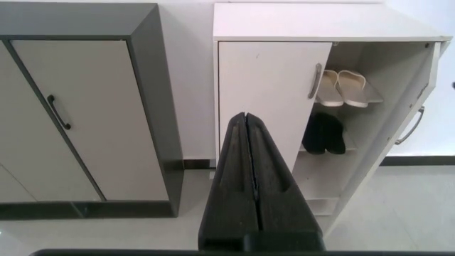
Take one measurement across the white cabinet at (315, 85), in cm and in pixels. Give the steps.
Physical size ≈ 55.5 cm
Edge pixels: (214, 14), (395, 141)
Size in the image = √((395 − 214)² + (141 − 14)²) = 221 px
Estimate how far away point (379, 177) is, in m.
1.03
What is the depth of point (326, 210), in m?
0.90
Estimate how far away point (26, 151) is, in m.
0.64
